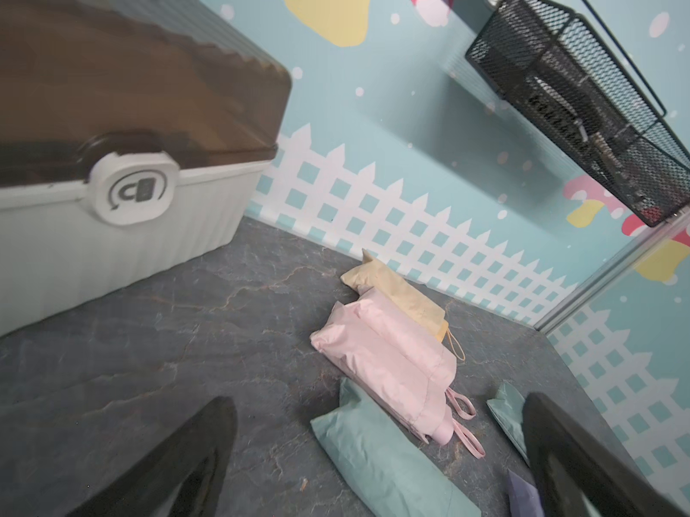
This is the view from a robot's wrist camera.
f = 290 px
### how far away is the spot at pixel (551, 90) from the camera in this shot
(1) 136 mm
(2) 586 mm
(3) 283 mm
3

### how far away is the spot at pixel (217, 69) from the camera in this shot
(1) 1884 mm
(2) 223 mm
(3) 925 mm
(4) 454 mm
2

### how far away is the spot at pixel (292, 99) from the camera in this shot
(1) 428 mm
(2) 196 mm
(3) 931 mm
1

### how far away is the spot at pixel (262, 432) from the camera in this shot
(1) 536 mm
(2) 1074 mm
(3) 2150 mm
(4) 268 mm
4

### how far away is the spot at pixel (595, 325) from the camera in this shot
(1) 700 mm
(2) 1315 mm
1

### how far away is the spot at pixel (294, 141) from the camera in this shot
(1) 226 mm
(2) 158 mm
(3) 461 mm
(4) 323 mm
3

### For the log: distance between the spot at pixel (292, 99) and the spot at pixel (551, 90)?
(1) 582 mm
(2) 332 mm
2

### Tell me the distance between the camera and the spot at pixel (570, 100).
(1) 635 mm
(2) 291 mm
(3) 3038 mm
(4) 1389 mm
2

